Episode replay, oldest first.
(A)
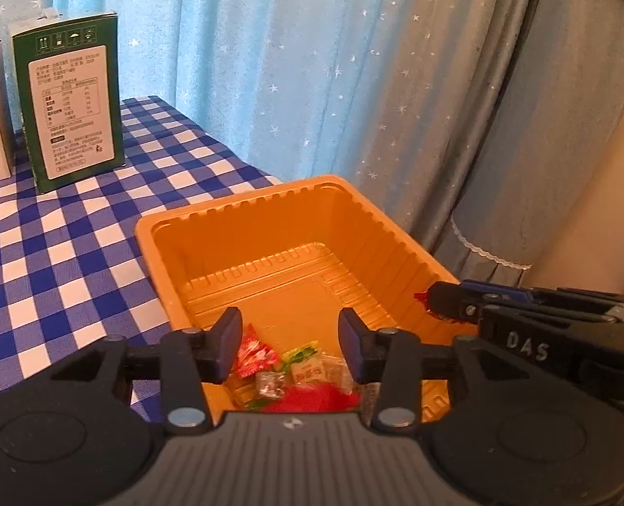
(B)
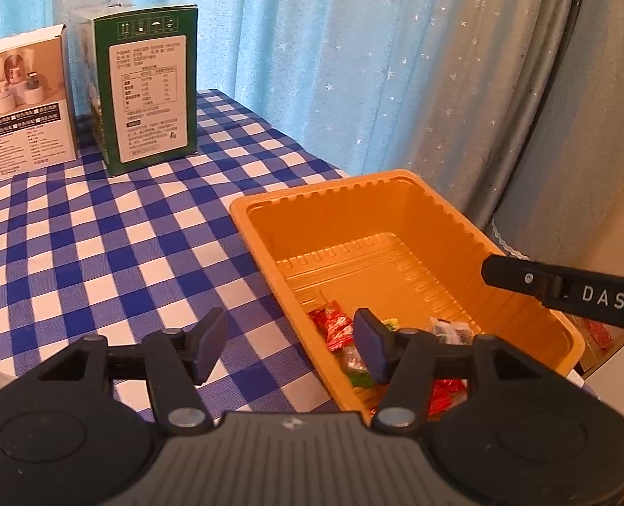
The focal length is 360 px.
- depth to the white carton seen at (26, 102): 32 centimeters
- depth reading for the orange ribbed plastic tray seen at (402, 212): 40 centimeters
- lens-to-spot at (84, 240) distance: 32 centimeters
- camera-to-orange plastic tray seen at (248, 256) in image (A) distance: 35 centimeters
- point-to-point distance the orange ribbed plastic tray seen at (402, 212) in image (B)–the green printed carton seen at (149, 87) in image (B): 33 centimeters
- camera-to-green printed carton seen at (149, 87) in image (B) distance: 36 centimeters
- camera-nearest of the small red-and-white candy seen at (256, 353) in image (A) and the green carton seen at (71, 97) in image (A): The small red-and-white candy
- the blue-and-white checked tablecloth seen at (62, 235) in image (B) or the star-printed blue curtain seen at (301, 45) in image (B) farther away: The star-printed blue curtain
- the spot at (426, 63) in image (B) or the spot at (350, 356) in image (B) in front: The spot at (350, 356) in image (B)
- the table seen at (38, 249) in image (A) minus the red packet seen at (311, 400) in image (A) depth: 7 centimeters
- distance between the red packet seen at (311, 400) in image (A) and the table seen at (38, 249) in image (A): 30 centimeters
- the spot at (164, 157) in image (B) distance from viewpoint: 44 centimeters
